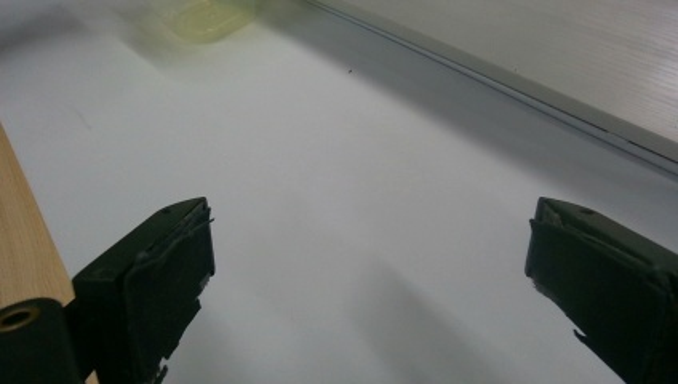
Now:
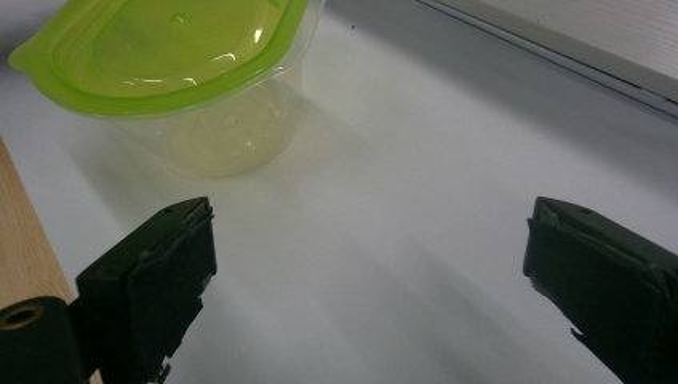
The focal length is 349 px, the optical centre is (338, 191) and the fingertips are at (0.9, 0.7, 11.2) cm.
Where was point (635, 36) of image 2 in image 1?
[602, 86]
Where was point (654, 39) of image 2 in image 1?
[620, 89]
